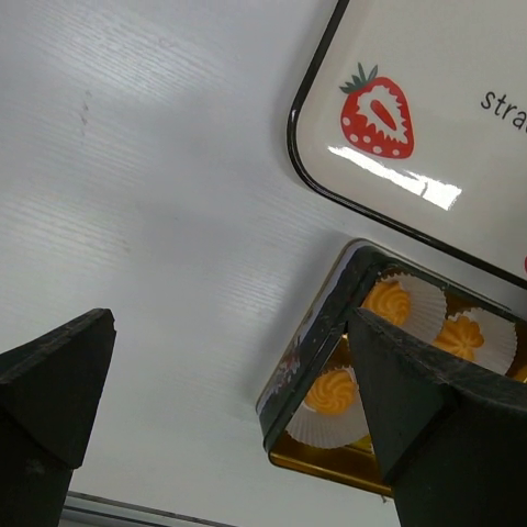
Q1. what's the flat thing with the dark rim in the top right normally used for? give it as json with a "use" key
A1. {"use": "serving or carrying food"}

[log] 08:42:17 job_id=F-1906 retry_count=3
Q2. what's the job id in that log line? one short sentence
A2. the job id is F-1906.

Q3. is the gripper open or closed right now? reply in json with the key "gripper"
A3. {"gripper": "open"}

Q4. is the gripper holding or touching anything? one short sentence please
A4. it doesn't look like it's holding anything, though the right finger overlaps the box of cookies and may be touching it.

Q5. Are my fingertips within 0.6 meters of the white strawberry-printed tray seen at (463, 165)?
A5. yes

